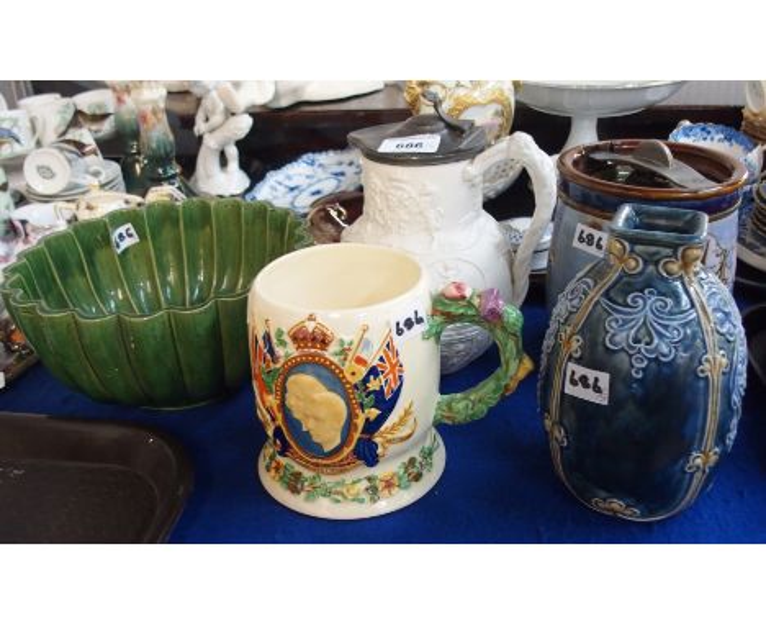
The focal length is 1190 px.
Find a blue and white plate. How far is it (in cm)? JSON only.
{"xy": [310, 179], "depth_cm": 105.9}
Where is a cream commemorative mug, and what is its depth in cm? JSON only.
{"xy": [362, 377], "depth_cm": 66.4}
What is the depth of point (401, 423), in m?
0.686
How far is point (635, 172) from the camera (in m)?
0.738
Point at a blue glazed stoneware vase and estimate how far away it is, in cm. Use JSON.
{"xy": [644, 369], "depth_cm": 63.8}
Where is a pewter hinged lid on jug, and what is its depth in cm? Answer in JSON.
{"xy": [421, 140], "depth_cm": 74.5}
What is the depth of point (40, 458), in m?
0.775
